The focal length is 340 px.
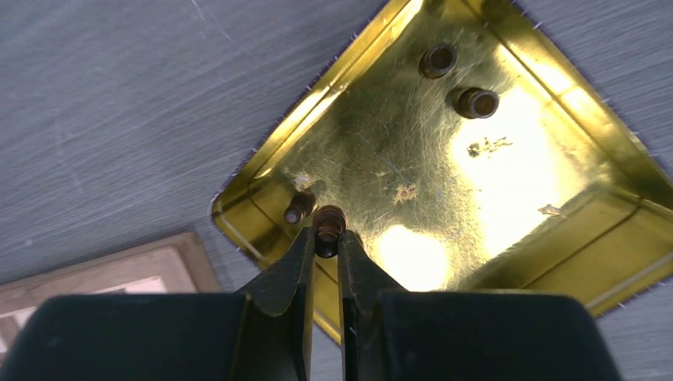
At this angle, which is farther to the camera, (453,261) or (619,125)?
(453,261)

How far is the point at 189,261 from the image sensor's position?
23.6 cm

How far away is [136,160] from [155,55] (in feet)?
0.245

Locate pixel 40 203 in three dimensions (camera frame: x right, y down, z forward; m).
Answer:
(-0.235, 0.007, 0.273)

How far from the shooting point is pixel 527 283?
210mm

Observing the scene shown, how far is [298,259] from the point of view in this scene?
0.105 meters

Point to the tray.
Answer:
[278, 151]

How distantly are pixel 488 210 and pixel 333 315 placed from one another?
0.110 meters

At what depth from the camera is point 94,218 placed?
0.266m

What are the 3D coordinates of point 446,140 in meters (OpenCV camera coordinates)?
(0.065, -0.031, 0.196)

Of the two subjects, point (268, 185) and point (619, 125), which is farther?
point (268, 185)

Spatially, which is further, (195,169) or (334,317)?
(195,169)

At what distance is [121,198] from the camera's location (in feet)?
0.839

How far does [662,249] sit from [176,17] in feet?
0.944

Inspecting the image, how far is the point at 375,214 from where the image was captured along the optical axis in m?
0.217

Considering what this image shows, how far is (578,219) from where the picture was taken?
0.638ft

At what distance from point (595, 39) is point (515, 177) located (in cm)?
7.8

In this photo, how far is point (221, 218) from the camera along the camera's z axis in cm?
18.8
